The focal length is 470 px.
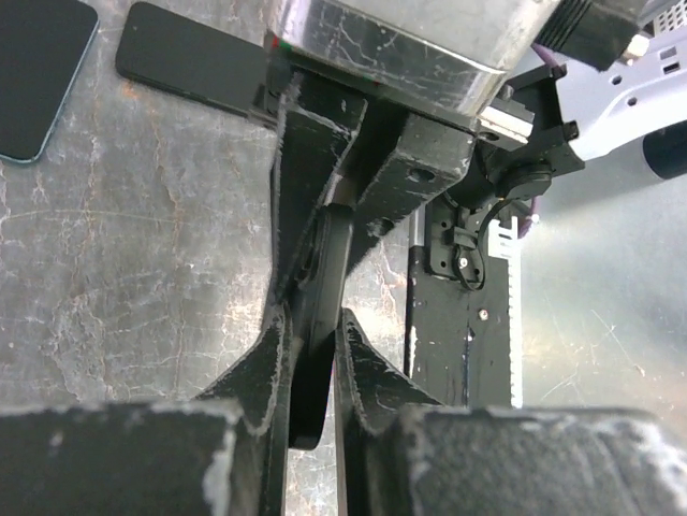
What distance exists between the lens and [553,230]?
0.530 m

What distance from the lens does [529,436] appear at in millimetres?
34

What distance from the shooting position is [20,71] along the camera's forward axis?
328 millimetres

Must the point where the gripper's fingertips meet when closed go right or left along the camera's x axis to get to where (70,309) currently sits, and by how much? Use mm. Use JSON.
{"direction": "left", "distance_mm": 183}

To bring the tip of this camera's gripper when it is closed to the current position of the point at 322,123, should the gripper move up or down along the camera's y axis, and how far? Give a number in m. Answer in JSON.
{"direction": "up", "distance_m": 0.054}

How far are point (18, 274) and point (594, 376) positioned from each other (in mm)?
540

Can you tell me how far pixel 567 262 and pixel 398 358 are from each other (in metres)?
0.246

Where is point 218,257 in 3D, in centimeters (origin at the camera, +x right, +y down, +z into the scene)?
(-10.0, 0.0, 36.7)

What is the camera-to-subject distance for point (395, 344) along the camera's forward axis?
0.415 meters

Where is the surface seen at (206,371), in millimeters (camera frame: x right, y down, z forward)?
(-103, 85, 344)

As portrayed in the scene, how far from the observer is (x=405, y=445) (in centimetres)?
3.3

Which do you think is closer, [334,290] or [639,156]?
[334,290]

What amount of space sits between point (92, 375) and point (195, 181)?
6.48 inches

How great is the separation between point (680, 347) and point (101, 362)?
0.631 meters

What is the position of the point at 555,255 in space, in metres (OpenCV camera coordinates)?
(0.234, -0.003, 0.522)

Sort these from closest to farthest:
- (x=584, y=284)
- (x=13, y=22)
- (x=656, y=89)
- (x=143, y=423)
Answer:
1. (x=143, y=423)
2. (x=656, y=89)
3. (x=13, y=22)
4. (x=584, y=284)

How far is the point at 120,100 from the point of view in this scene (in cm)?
36.2

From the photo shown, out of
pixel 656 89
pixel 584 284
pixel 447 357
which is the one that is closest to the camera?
pixel 656 89

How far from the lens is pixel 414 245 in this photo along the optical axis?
450 mm

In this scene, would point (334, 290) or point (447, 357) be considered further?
point (447, 357)

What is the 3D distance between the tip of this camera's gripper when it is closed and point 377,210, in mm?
40

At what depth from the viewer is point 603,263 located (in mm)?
552

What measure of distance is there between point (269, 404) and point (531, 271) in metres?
0.478

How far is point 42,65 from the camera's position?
33.6 centimetres

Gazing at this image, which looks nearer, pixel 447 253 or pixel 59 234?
pixel 59 234

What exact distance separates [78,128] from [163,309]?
0.499ft

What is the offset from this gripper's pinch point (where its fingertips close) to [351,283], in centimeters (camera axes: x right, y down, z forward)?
(1.4, 0.3, 26.2)
